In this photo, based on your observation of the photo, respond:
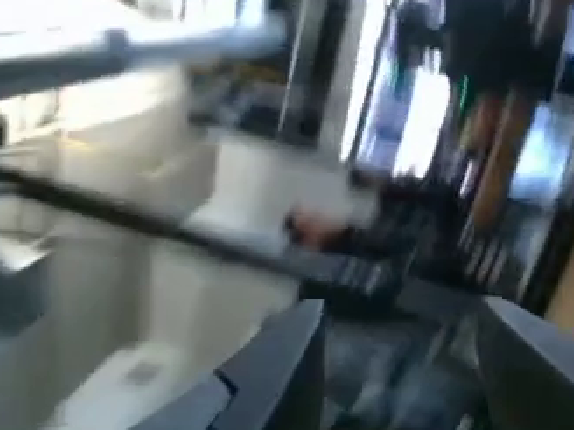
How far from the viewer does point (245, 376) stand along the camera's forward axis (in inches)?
2.93

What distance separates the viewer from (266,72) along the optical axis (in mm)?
3139

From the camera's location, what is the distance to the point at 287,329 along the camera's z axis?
0.091m

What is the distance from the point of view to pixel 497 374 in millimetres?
97

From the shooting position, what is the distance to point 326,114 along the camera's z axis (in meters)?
3.100

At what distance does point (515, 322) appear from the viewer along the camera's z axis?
0.092 m

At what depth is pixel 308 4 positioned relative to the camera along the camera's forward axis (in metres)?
2.870

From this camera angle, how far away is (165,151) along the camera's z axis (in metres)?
3.298

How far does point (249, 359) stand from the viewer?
7.9cm
